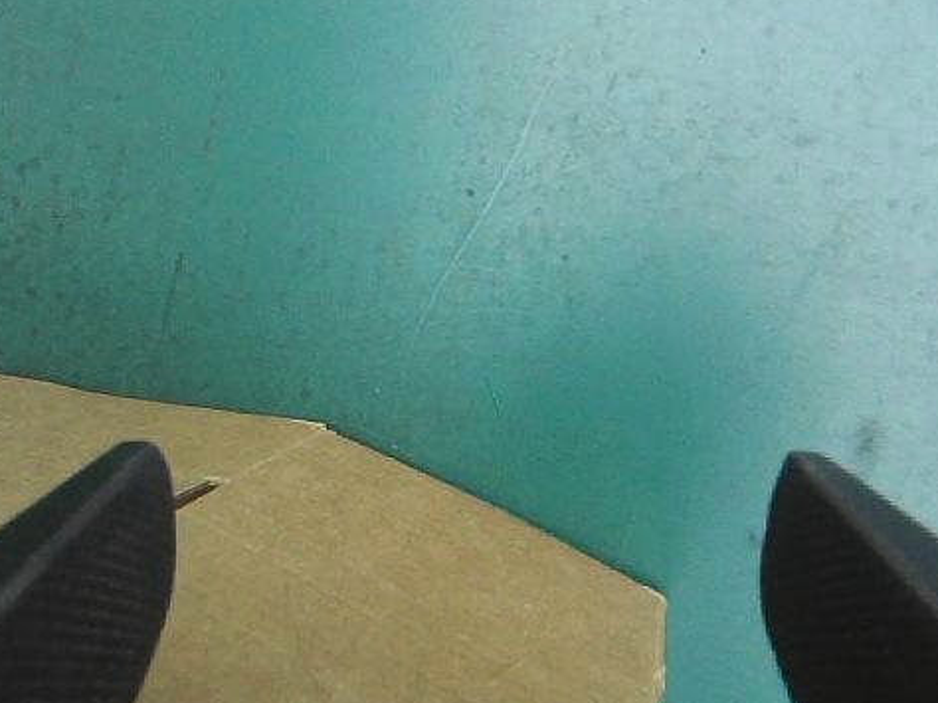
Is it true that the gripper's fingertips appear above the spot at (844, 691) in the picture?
Yes
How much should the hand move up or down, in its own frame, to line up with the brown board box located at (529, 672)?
2.7 in down
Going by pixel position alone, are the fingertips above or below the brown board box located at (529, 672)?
Above
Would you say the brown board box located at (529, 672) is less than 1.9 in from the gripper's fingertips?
No
